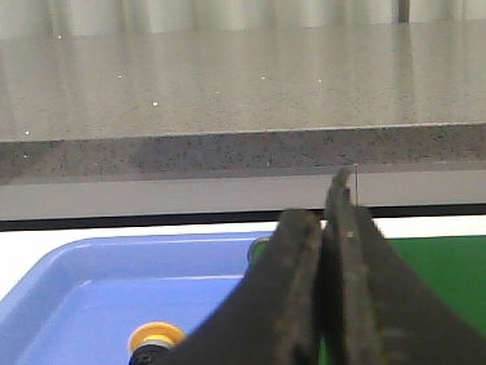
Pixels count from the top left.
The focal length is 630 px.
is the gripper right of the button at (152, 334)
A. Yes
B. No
A
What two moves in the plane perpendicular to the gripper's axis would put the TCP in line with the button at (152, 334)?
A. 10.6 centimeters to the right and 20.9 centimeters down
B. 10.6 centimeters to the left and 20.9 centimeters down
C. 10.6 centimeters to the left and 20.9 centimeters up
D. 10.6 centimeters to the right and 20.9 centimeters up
B
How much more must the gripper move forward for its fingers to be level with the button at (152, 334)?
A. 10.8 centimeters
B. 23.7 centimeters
B
